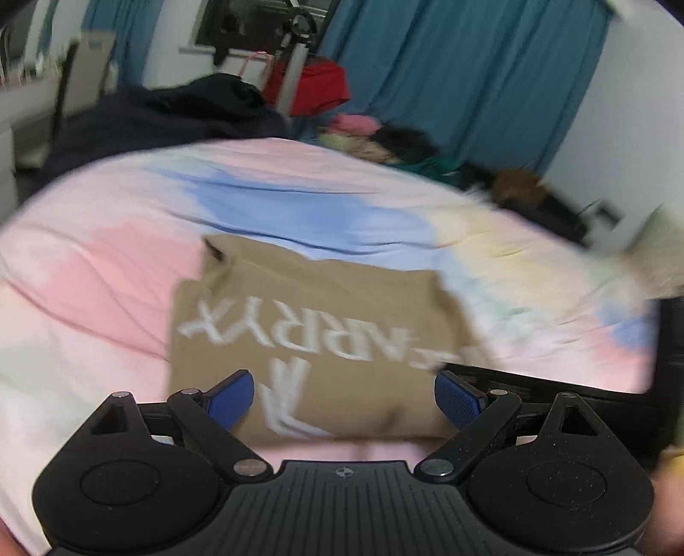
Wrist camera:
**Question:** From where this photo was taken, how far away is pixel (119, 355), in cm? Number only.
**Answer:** 19

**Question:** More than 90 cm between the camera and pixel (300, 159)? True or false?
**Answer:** False.

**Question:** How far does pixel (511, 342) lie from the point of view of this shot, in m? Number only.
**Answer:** 0.38

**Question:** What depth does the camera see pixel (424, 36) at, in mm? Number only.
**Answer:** 1235

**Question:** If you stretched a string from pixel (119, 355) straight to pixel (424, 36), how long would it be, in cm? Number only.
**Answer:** 187

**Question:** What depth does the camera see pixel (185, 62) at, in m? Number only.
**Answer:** 1.22

